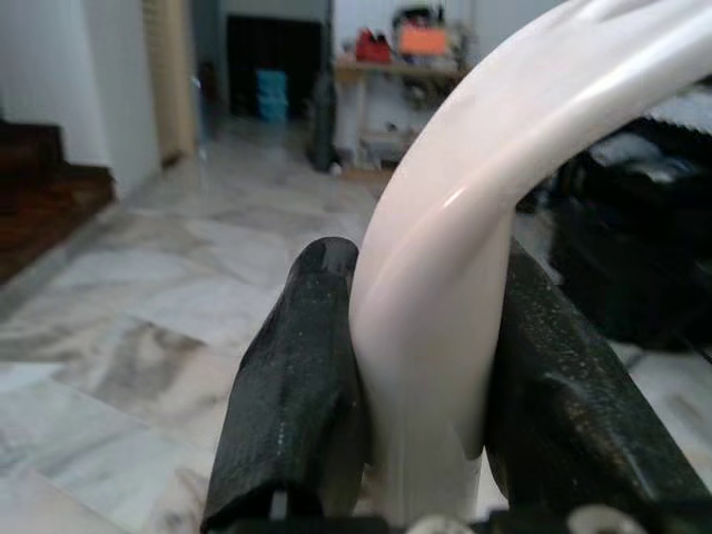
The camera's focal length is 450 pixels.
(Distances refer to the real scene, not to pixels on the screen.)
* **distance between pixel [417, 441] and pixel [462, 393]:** 1.0 cm
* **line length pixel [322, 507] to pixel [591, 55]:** 9.8 cm
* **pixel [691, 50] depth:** 7.4 cm
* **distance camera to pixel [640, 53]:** 7.7 cm
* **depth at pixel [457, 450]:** 6.8 cm
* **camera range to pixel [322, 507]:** 8.4 cm
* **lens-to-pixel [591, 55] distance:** 8.3 cm
